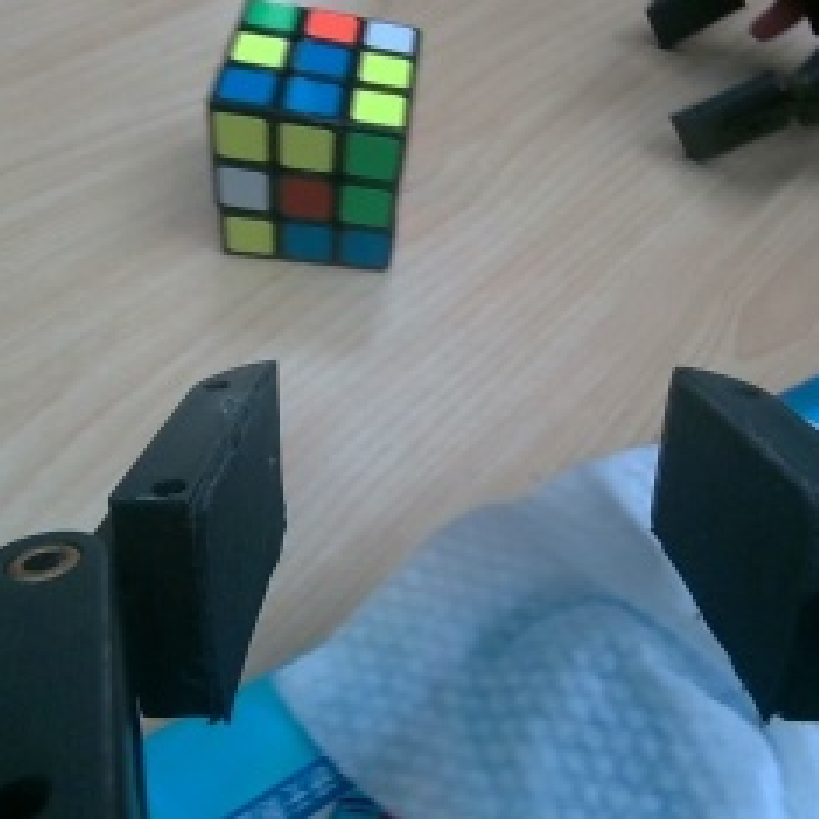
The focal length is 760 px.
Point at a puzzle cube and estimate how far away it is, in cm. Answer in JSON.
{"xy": [313, 92], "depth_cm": 21.3}
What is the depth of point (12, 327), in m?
0.22
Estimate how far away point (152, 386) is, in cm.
21.9
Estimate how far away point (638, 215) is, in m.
0.29
